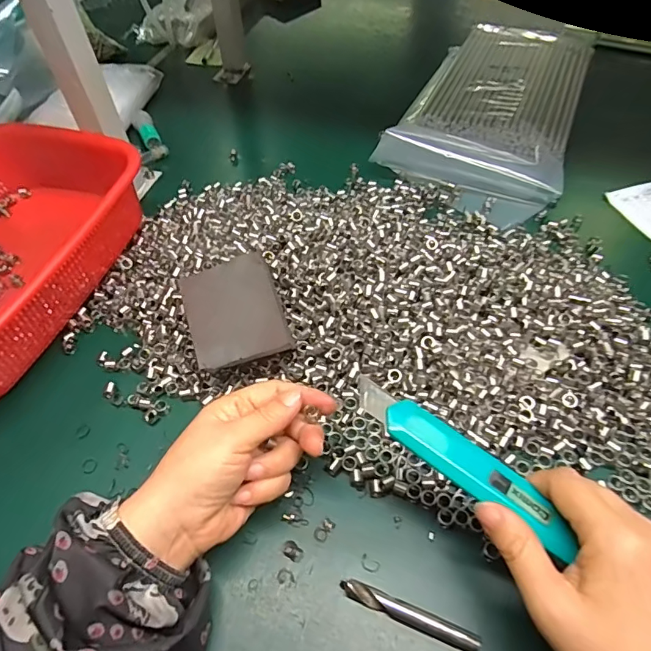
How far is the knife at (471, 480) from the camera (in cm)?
25.1
